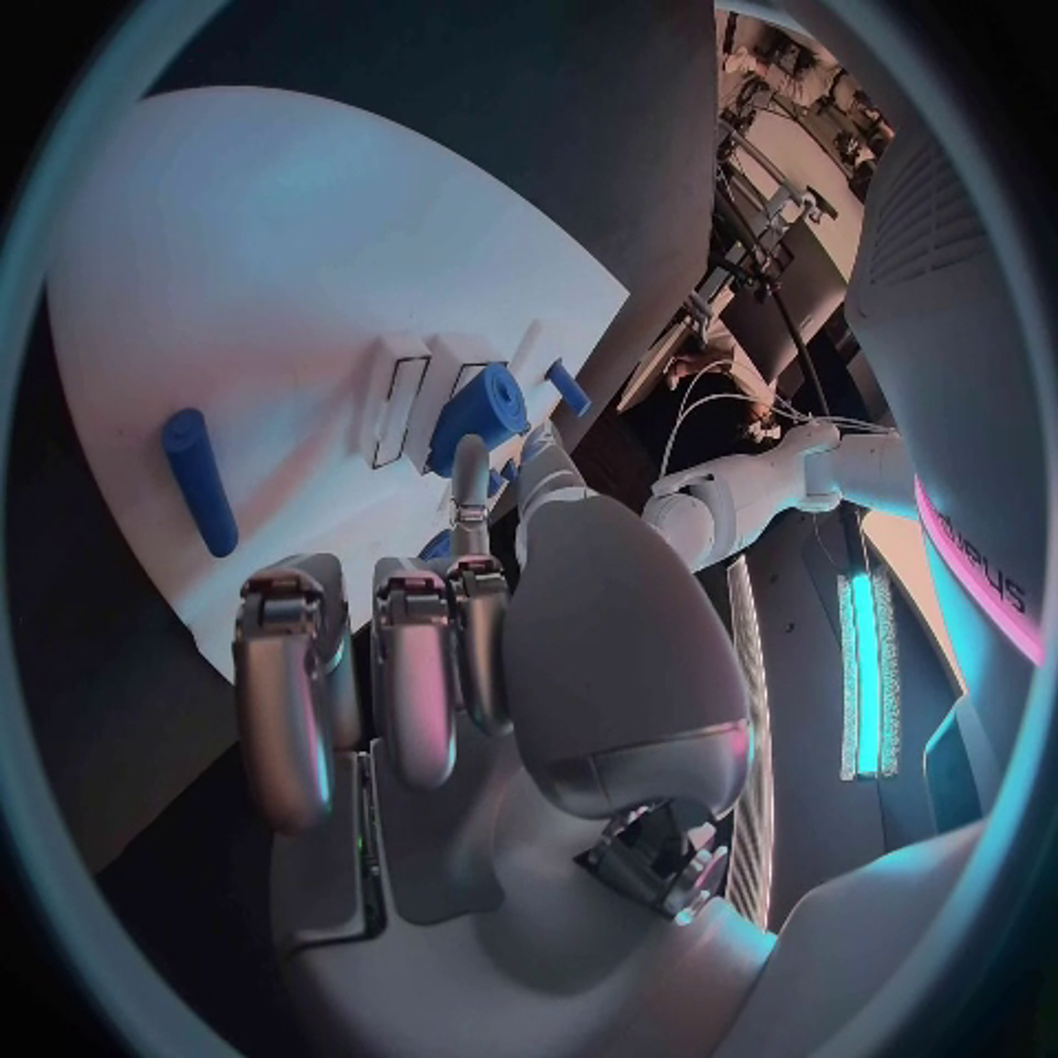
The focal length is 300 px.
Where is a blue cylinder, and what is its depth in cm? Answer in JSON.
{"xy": [490, 406], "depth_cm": 13.3}
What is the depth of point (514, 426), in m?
0.143
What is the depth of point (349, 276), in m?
0.072
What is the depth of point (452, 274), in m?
0.104
